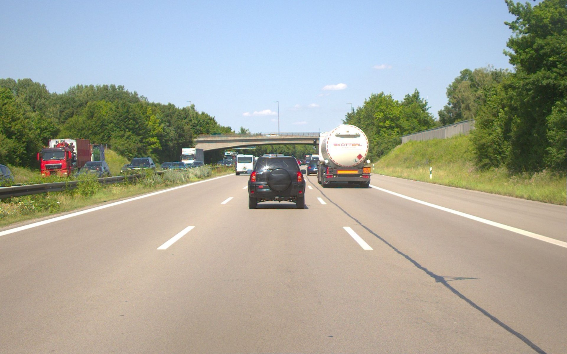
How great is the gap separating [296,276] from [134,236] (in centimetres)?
713

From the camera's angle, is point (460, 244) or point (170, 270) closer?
point (170, 270)

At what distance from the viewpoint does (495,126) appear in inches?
2697

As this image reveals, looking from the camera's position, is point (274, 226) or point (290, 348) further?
point (274, 226)

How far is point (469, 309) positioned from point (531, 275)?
11.1 feet

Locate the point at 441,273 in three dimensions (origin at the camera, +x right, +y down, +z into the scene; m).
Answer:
(2.17, 1.35, 13.74)

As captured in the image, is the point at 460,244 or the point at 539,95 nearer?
the point at 460,244

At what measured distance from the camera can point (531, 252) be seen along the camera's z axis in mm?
16759

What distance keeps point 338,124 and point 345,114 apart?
2.05 feet

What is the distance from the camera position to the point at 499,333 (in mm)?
8911

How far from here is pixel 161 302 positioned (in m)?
10.7

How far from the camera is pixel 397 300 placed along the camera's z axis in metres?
11.0

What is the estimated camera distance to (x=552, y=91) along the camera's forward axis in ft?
179

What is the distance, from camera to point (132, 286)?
1208 cm

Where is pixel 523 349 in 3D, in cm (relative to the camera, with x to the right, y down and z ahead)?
(195, 141, 817)

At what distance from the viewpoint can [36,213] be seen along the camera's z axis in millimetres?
27451

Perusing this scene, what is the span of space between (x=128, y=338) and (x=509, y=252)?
971cm

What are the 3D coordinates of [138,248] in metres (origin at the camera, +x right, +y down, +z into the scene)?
(-2.45, 1.27, 17.30)

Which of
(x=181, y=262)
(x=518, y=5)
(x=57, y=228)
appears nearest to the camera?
(x=181, y=262)

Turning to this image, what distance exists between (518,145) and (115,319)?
5458cm

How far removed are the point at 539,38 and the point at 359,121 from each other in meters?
10.5

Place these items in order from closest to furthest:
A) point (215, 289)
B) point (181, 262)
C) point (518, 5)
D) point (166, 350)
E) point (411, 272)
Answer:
1. point (166, 350)
2. point (215, 289)
3. point (411, 272)
4. point (181, 262)
5. point (518, 5)

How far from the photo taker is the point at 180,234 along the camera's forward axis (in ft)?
67.5
